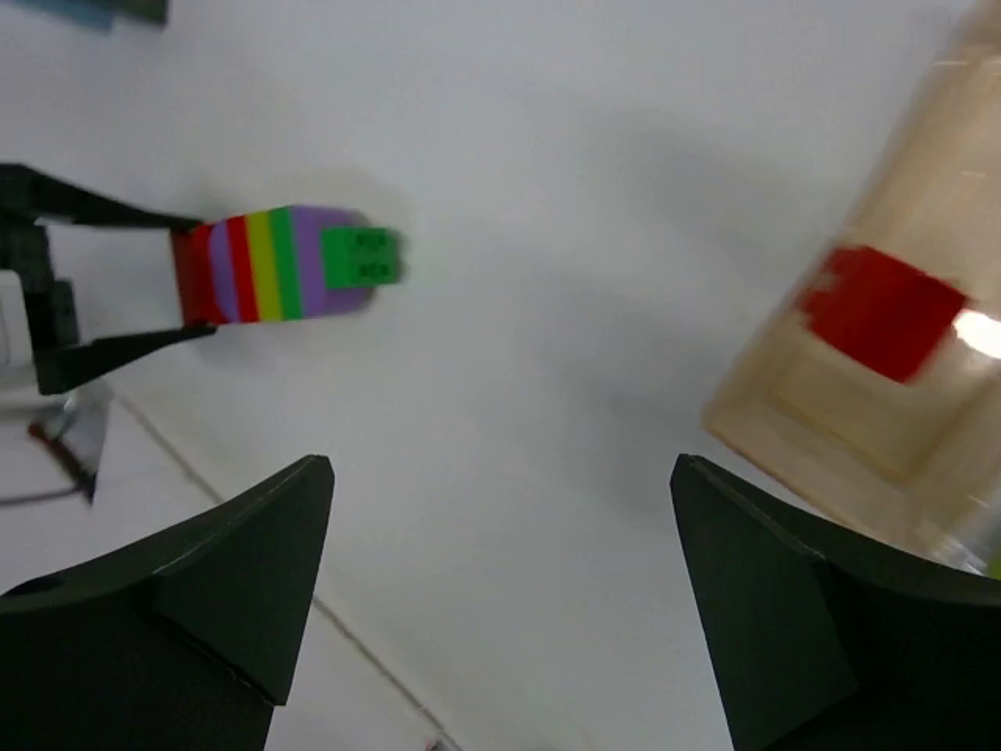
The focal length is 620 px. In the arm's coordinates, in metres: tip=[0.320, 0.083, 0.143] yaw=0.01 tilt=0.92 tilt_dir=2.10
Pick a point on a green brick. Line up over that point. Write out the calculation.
Green brick: at (360, 254)
Where the gripper would land: (693, 402)
Gap right in the picture ≈ -0.170 m
Gap up in the picture ≈ 0.075 m
Picture right, in the arm's axes = (cos(yaw), sin(yaw)) = (cos(0.01), sin(0.01)) = (1.000, 0.010)
Picture up, in the arm's axes = (-sin(yaw), cos(yaw)) = (-0.010, 1.000)
Move = gap right × picture right + gap up × picture up = -0.170 × (1.000, 0.010) + 0.075 × (-0.010, 1.000) = (-0.171, 0.073) m
Target = tip + move = (0.320, 0.083) + (-0.171, 0.073) = (0.149, 0.156) m
Length of the move = √((-0.171)² + 0.073²) = 0.186 m
Lined up before the move (within 0.02 m)? 0.186 ≥ 0.02, so no
